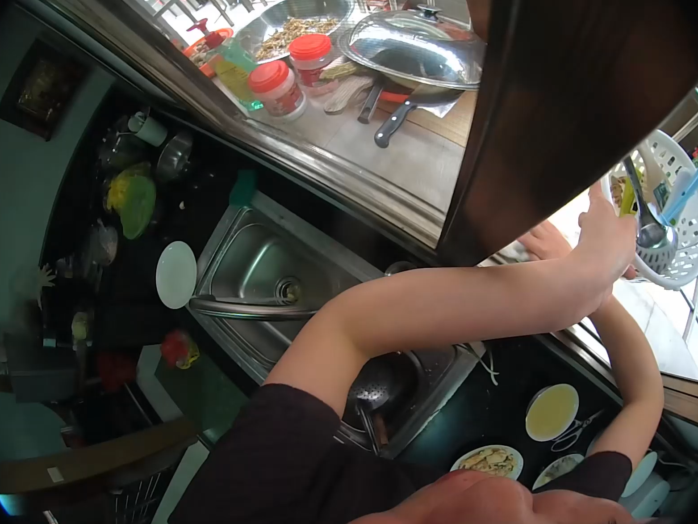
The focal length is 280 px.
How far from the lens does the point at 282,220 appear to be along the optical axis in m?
0.74

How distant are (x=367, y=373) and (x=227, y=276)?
0.54 metres

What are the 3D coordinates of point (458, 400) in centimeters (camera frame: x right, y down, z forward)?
(26.0, 32.9, 55.4)

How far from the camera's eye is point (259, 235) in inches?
34.49

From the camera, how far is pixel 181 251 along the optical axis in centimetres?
78.5

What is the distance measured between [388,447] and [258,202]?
76.2 centimetres

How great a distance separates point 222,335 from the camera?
75.4cm

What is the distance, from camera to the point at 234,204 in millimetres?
787

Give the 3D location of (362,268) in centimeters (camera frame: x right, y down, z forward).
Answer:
(3.3, 1.6, 67.1)

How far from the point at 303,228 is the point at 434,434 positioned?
63.1 cm

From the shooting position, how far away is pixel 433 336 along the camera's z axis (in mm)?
199

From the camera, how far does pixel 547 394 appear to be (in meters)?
0.45

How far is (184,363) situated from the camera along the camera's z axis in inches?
53.80

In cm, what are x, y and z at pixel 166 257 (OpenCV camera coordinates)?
(-63.1, -1.2, 80.0)

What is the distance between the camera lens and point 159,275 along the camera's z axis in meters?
0.81
